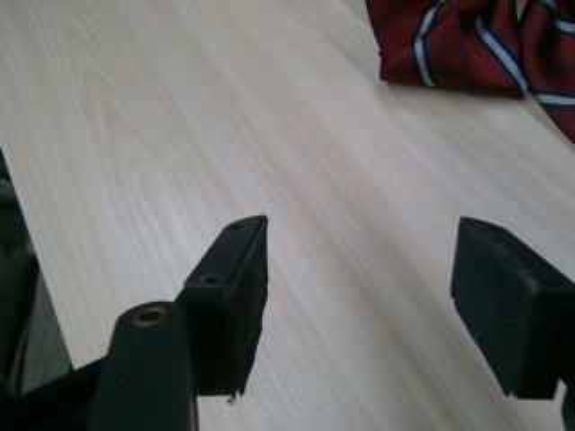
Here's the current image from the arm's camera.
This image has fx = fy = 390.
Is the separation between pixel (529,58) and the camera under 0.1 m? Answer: No
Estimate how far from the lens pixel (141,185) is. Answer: I'd estimate 21.6 cm.
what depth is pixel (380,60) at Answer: I'd say 19.9 cm.
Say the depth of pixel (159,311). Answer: About 7.1 cm from the camera.
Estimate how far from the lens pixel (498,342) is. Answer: It's 7.6 cm away.
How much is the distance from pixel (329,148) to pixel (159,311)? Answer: roughly 13.7 cm
